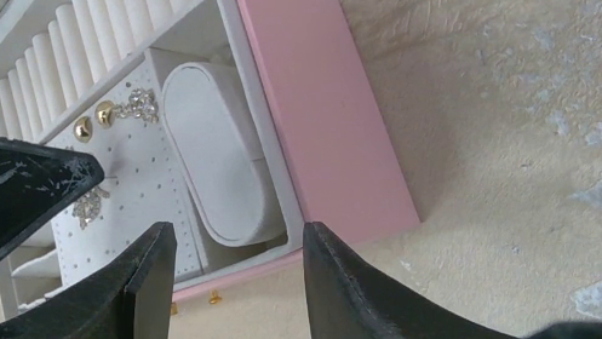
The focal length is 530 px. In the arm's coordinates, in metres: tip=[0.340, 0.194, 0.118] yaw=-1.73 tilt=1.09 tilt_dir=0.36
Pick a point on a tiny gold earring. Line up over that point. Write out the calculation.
Tiny gold earring: at (81, 127)
Spot straight below the gripper: (366, 216)
Gap right in the picture ≈ -0.132 m
Gap up in the picture ≈ 0.039 m
Picture right, in the arm's axes = (cos(yaw), sin(yaw)) = (cos(-1.73), sin(-1.73)) = (-0.159, -0.987)
Picture up, in the arm's axes = (-sin(yaw), cos(yaw)) = (0.987, -0.159)
Move = gap right × picture right + gap up × picture up = -0.132 × (-0.159, -0.987) + 0.039 × (0.987, -0.159) = (0.059, 0.124) m
Target = tip + move = (0.340, 0.194) + (0.059, 0.124) = (0.399, 0.318) m
Distance to move = √(0.059² + 0.124²) = 0.137 m
Lined up to begin with (within 0.02 m)? 0.137 ≥ 0.02, so no
